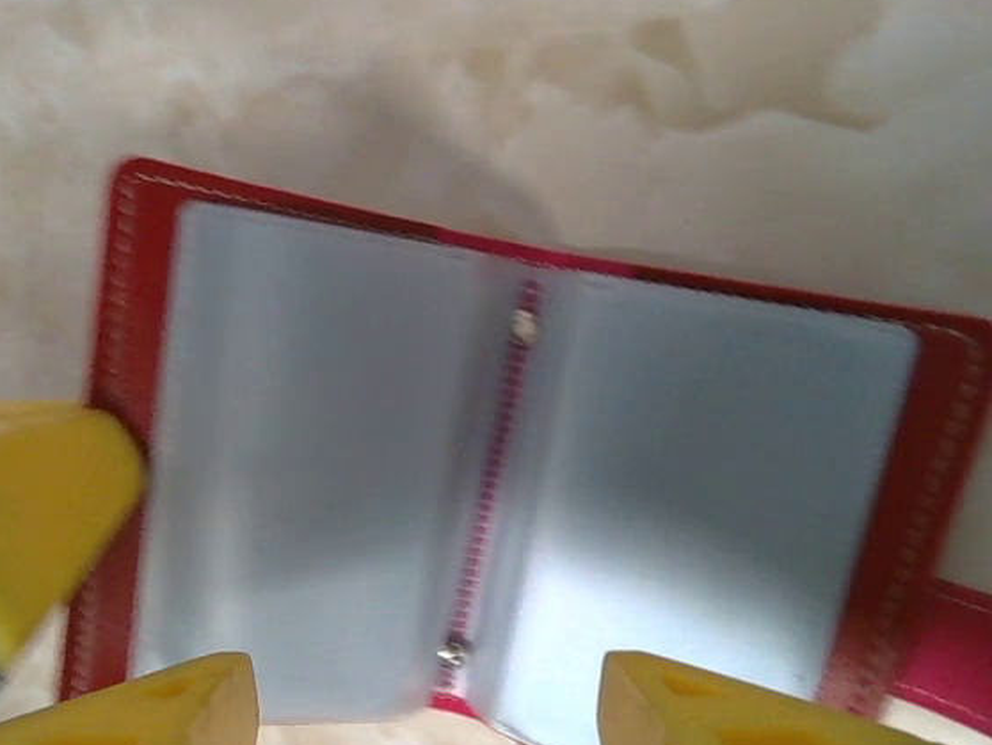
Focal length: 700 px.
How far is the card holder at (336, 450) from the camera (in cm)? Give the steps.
Physical size ≈ 13.3 cm
Opposite edges: (137, 432), (933, 554)
Size in the image = √((933 - 137)² + (554 - 432)²) = 805 px
Distance from the camera = focal length × physical size / size in the image = 700 × 13.3 / 805 = 11.6 cm
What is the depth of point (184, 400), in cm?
12.2
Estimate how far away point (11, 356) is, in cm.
25.5
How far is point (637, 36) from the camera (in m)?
0.13
